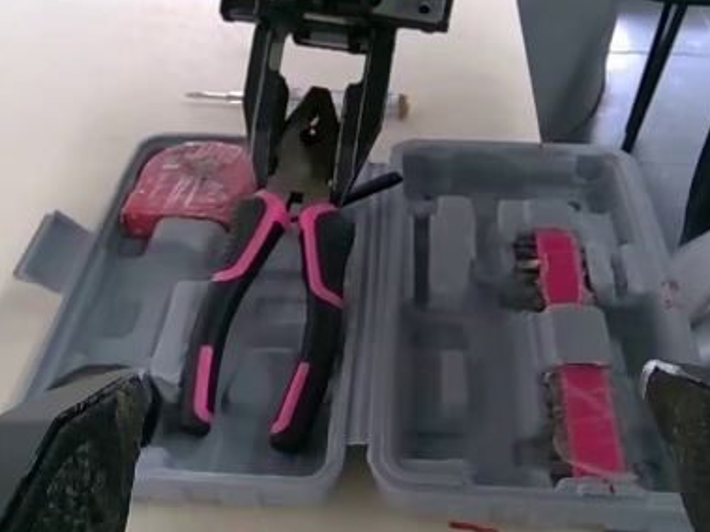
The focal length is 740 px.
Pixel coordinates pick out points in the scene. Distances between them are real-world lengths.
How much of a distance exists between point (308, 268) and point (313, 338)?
1.12 inches

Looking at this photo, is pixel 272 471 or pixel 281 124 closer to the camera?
pixel 272 471

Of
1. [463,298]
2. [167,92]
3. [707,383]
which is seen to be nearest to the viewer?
[707,383]

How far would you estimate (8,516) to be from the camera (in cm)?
6.0

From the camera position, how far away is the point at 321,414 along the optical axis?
9.99 inches

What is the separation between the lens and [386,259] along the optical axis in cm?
30.3

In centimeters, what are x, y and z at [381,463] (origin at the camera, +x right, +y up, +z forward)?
(0.8, -6.2, 22.9)

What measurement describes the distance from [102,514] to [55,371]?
201mm

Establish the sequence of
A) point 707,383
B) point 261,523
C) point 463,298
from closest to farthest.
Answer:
point 707,383 → point 261,523 → point 463,298

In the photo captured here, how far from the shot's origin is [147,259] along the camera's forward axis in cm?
31.3

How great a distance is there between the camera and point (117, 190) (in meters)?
0.341

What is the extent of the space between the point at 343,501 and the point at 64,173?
23.4 centimetres

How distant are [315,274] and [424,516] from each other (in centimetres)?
9.4

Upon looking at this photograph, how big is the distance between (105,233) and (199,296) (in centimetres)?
6.1

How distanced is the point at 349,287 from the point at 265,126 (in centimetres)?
7.5

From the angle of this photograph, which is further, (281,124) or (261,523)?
(281,124)

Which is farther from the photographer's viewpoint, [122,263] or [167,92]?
[167,92]

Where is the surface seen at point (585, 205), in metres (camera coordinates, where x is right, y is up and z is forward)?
(0.104, 0.027, 0.341)

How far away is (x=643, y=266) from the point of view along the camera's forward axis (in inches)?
11.71

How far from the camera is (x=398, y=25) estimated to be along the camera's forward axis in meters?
0.286

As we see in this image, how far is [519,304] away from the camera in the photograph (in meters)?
0.293

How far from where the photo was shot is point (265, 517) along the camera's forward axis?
0.761ft

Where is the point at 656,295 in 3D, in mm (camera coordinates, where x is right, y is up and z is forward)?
(115, -11, 285)
